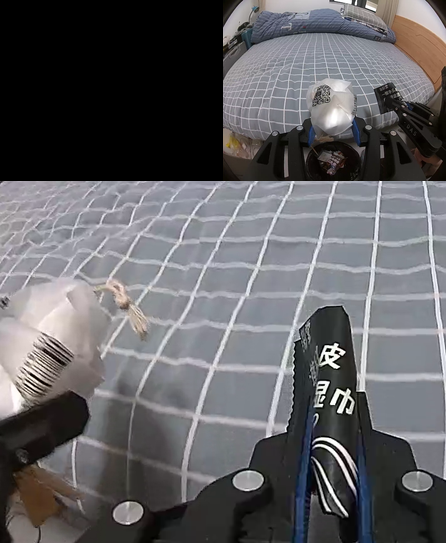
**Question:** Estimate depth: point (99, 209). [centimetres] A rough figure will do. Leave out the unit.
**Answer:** 49

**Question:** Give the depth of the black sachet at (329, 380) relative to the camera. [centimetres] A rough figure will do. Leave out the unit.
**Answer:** 10

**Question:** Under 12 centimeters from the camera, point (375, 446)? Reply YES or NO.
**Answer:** YES

